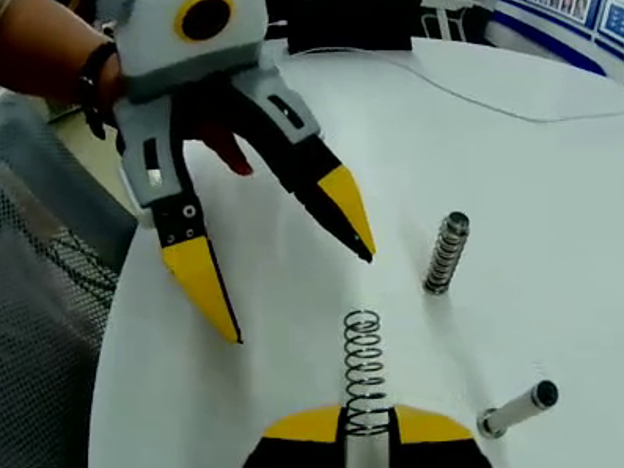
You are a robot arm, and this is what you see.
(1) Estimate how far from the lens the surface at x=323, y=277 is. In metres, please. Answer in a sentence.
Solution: The estimated depth of the surface at x=323, y=277 from the camera is 0.205 metres.
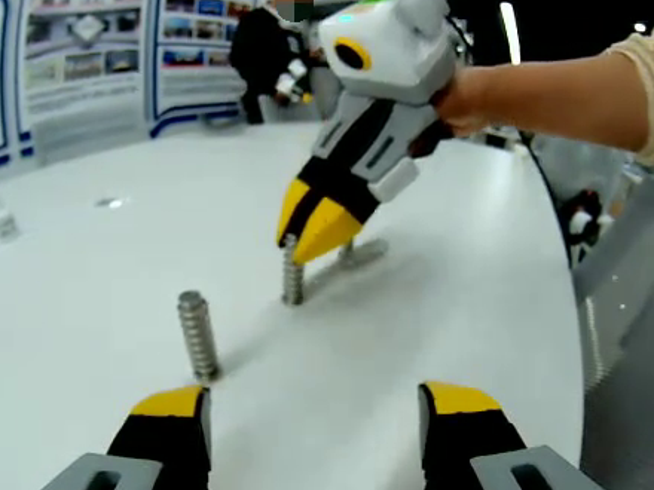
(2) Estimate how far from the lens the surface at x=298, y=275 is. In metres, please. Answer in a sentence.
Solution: The estimated depth of the surface at x=298, y=275 from the camera is 0.222 metres.
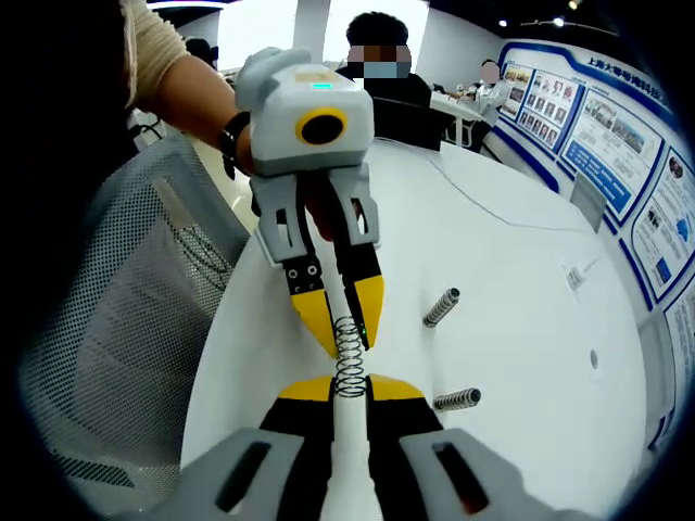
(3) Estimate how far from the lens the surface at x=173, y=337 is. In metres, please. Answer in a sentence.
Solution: The estimated depth of the surface at x=173, y=337 from the camera is 0.180 metres.
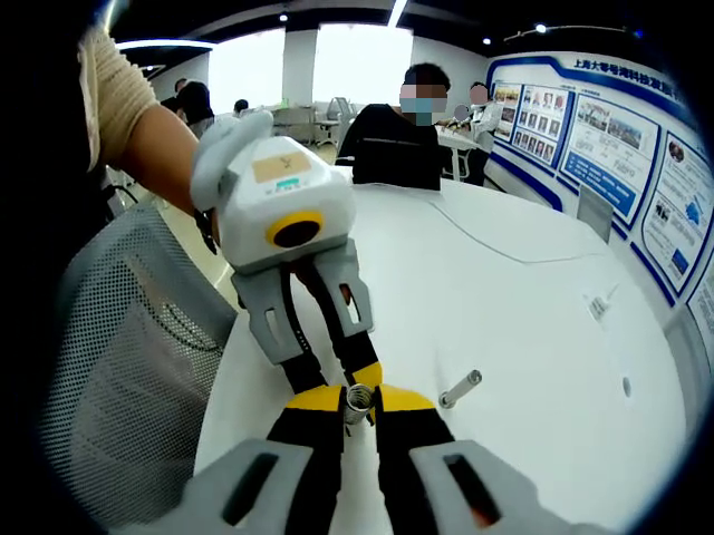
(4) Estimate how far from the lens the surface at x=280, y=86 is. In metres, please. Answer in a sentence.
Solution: The estimated depth of the surface at x=280, y=86 from the camera is 3.021 metres.
